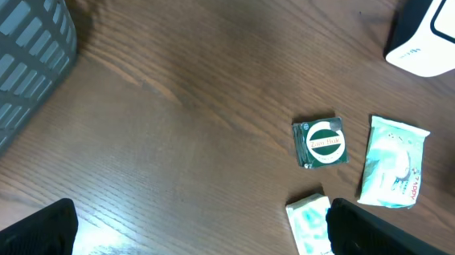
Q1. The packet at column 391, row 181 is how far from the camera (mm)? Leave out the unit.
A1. 353

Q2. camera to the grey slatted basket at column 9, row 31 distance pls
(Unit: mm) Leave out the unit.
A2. 173

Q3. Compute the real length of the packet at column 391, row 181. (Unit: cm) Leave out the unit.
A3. 12.5

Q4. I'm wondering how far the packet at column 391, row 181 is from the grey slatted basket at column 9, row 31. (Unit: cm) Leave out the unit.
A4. 45.2

